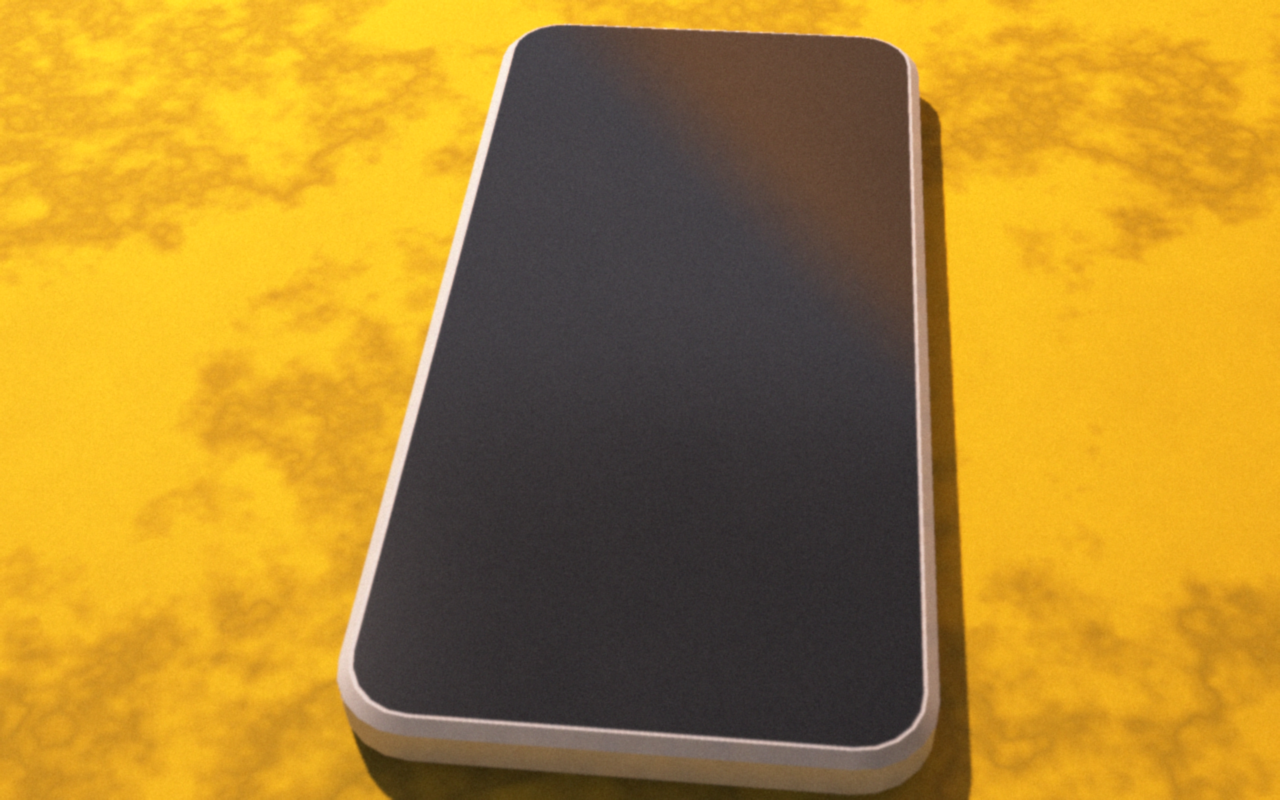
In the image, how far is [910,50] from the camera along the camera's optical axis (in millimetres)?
289

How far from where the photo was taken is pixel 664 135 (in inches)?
10.21

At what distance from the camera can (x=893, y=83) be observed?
0.268m

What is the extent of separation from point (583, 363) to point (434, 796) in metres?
0.064

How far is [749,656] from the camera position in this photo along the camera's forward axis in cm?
19.0

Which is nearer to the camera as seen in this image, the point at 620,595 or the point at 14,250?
the point at 620,595

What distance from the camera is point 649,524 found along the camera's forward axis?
204 mm

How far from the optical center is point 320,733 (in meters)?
0.193

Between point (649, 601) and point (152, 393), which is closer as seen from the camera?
point (649, 601)

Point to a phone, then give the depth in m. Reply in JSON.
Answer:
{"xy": [670, 428], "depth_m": 0.215}

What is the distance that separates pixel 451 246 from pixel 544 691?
0.294 feet

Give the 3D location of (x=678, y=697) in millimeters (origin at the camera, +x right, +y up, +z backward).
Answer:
(4, -33, -186)

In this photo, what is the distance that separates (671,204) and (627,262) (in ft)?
0.048

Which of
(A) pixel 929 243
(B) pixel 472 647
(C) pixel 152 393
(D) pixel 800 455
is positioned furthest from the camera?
(A) pixel 929 243

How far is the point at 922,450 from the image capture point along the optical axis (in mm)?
212

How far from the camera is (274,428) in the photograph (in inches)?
8.96

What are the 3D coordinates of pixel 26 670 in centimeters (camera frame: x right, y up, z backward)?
(-7.4, -3.2, -20.0)

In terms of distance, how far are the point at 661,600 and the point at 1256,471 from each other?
0.274 feet
